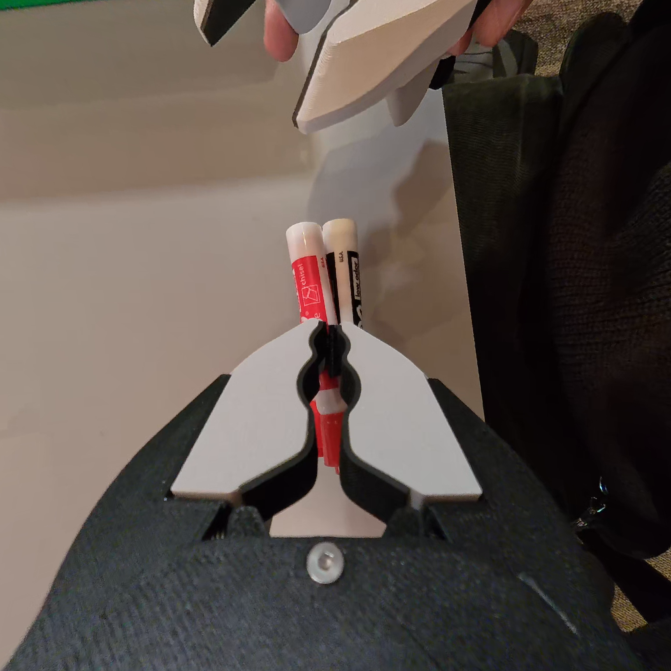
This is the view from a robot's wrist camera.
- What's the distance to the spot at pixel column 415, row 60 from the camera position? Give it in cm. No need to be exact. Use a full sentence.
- Measured from the camera, the spot at pixel column 415, row 60 is 10 cm away.
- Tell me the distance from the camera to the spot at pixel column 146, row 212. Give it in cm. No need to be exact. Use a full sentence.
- In camera coordinates, the spot at pixel column 146, row 212 has a depth of 23 cm.
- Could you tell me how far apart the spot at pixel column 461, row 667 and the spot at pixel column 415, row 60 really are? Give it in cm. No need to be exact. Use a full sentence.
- As the crow flies, the spot at pixel column 461, row 667 to the spot at pixel column 415, row 60 is 14 cm.
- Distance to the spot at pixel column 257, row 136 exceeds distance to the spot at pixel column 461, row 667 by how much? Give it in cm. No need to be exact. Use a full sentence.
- The depth of the spot at pixel column 257, row 136 minus the depth of the spot at pixel column 461, row 667 comes out to 19 cm.
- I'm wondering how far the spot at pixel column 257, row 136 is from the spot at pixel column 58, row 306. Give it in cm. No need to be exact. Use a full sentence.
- distance from the spot at pixel column 58, row 306 to the spot at pixel column 257, row 136 is roughly 19 cm
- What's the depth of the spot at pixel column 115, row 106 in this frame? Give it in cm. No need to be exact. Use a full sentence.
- The spot at pixel column 115, row 106 appears at a camera distance of 23 cm.
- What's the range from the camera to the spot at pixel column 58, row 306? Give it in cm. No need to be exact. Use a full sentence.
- The estimated depth of the spot at pixel column 58, row 306 from the camera is 23 cm.
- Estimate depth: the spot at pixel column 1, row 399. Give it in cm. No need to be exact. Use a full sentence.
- From the viewpoint of this photo, the spot at pixel column 1, row 399 is 22 cm away.
